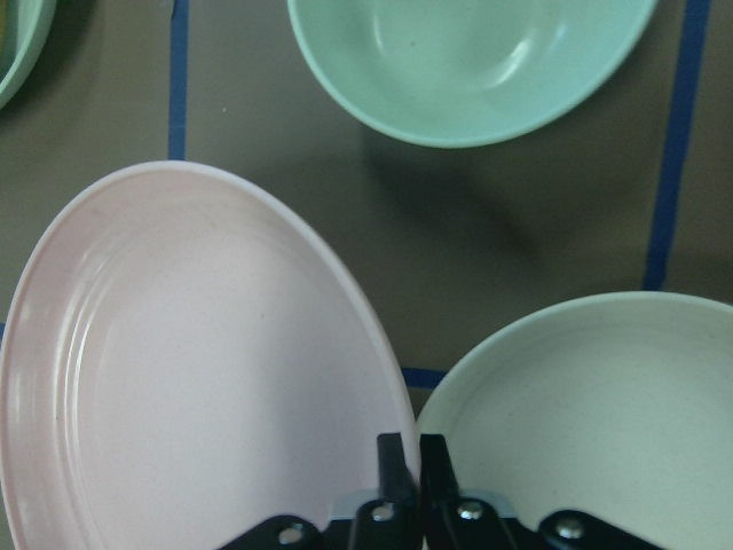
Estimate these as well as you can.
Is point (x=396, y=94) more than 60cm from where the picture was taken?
No
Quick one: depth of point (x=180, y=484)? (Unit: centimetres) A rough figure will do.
22cm
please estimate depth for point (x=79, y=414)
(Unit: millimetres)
235mm
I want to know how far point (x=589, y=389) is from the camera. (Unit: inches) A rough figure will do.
10in
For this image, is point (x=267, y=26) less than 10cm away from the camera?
No
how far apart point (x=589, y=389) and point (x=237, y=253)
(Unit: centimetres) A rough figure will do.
17cm
